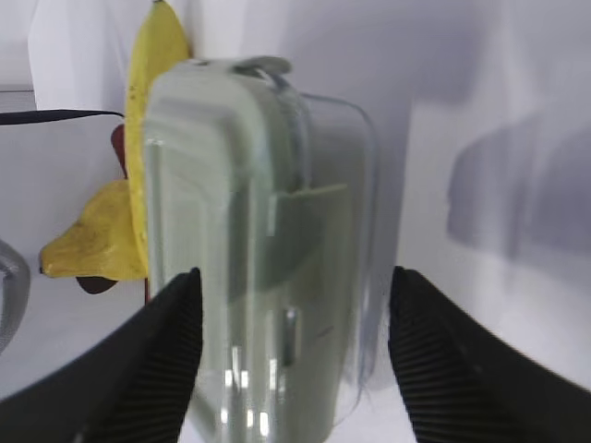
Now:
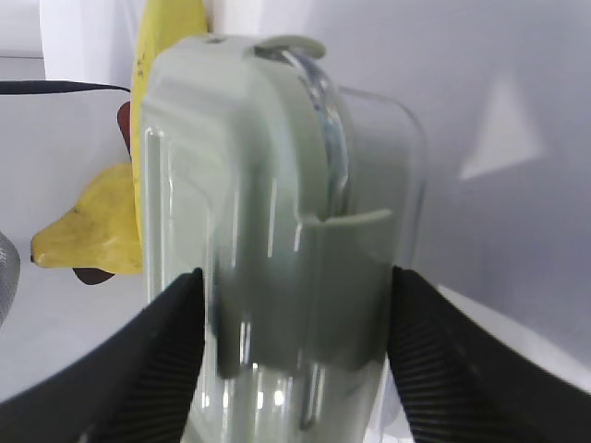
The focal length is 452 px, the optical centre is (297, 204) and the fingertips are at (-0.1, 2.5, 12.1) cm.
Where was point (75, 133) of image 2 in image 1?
[73, 156]
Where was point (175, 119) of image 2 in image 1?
[173, 130]
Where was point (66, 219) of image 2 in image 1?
[70, 232]
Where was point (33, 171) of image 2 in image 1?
[37, 192]
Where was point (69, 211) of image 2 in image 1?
[73, 225]
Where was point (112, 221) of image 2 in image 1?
[112, 230]
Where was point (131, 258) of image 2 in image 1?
[131, 264]
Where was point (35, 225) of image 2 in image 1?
[41, 241]
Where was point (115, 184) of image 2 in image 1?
[113, 197]
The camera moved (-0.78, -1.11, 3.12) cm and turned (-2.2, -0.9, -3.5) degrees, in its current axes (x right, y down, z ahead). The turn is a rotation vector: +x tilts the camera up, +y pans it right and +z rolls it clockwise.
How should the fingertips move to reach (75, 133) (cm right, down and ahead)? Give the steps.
Same point in image 1: (73, 156)
Lens distortion: small
Corrected for the turn = (73, 156) rotated by (2.2, 0.9, 3.5) degrees = (84, 125)
Parallax in x = 84 - 75 = 9 px, too small to triangulate
Depth by eye ≈ 32.1 cm
Right of the camera ≈ -15.6 cm
Down from the camera ≈ -5.0 cm
Offset = (right, down, depth) - fingertips = (-15.6, -5.0, 32.1) - (-0.1, 2.5, 12.1) = (-15.5, -7.5, 20.0) cm
Between the fingers? no
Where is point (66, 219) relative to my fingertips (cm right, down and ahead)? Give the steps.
Same point in image 1: (70, 232)
Lens distortion: small
Corrected for the turn = (70, 232) rotated by (2.2, 0.9, 3.5) degrees = (78, 201)
Parallax in y = 201 - 219 = -18 px
Pixels from centre = 201 - 204 = -3 px
Depth = (focal length × move down - pixels from centre × move ahead) / parallax = (452 × (-1.11) - (-3) × 3.12) / (-18) = (-501.72 - (-9.36)) / (-18) = -492.36 / (-18) = 27.4 cm
Right of the camera = (x - centre x) × depth / focal length = (66 - 297) × 27.4 / 452 = -14.0 cm
Down from the camera = (y - centre y) × depth / focal length = (219 - 204) × 27.4 / 452 = 0.9 cm
Offset = (right, down, depth) - fingertips = (-14.0, 0.9, 27.4) - (-0.1, 2.5, 12.1) = (-13.9, -1.6, 15.3) cm
Between the fingers? no
